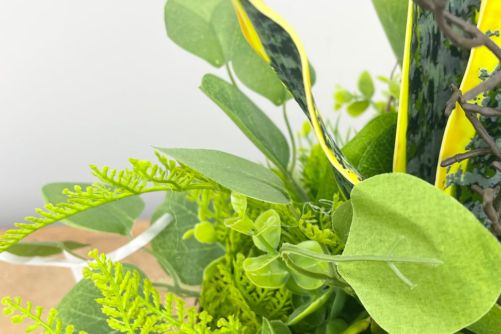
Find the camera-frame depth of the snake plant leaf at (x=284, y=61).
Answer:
30.1 centimetres.
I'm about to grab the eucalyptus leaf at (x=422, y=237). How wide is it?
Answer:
Around 5.7 centimetres, I'd say.
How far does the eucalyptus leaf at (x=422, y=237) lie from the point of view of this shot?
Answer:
Roughly 26.8 centimetres from the viewpoint.
